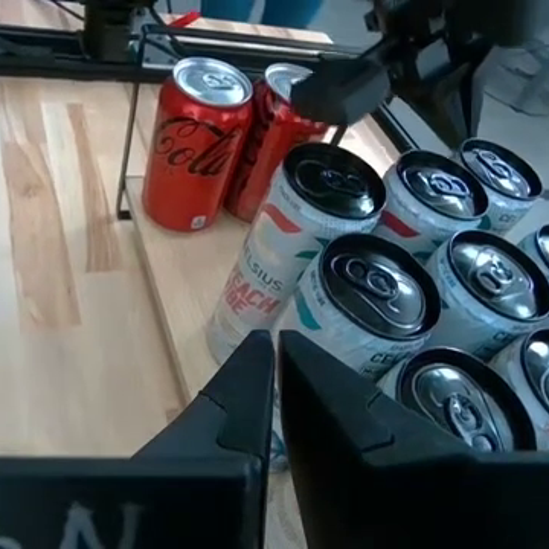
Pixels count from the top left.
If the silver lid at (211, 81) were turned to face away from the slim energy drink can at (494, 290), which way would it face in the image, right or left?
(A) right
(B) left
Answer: (B)
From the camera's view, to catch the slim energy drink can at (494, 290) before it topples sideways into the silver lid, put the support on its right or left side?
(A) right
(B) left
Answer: (B)
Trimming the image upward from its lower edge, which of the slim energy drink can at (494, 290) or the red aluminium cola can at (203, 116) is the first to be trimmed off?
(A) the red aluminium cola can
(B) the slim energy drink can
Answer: (B)
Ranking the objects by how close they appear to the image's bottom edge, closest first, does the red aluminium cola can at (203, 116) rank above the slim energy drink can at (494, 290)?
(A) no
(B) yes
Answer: (A)
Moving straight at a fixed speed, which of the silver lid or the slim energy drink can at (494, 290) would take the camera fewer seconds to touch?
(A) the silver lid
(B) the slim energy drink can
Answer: (B)
